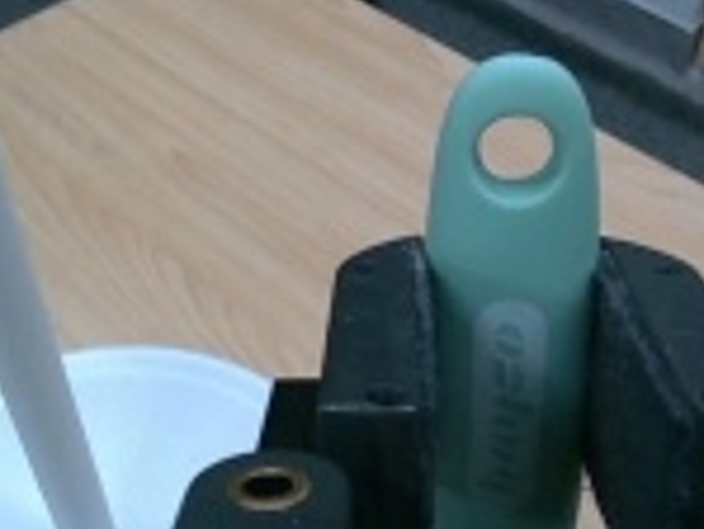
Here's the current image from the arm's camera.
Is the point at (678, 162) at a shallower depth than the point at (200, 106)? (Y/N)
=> N
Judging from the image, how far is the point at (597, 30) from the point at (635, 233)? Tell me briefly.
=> About 1.23 m, straight-line.
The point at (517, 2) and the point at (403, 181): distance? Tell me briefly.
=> Just about 1.28 m.
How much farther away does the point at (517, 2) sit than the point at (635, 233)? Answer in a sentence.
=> The point at (517, 2) is 1.21 m farther back.
